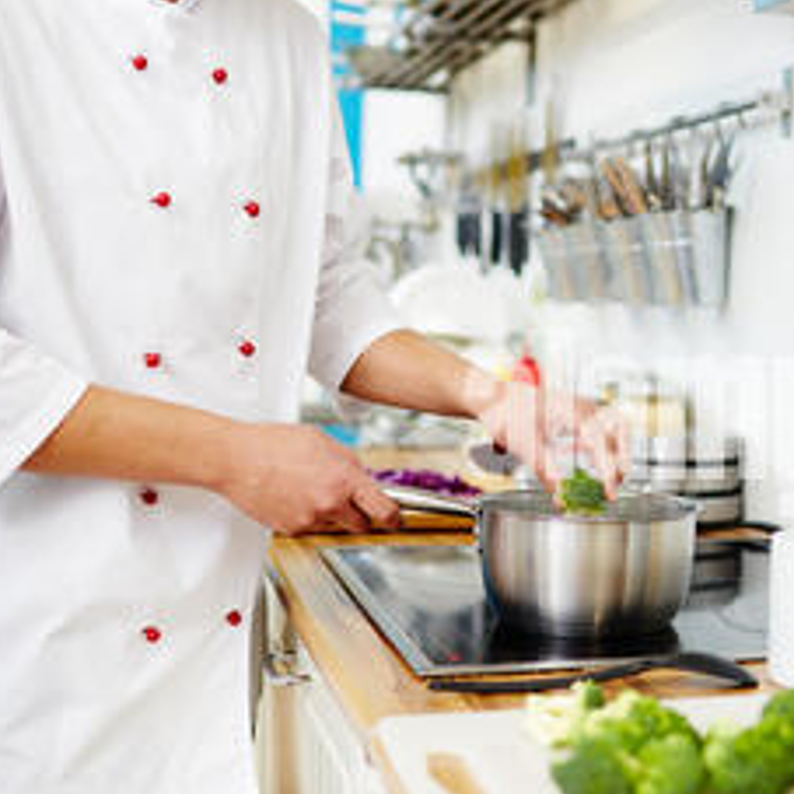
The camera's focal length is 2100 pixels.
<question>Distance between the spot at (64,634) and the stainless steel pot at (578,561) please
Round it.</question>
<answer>about 0.4 metres</answer>
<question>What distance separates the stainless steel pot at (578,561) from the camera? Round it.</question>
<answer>about 1.6 metres</answer>
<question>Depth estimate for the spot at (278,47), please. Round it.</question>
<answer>about 1.8 metres</answer>
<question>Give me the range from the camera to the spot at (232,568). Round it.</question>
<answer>about 1.7 metres</answer>
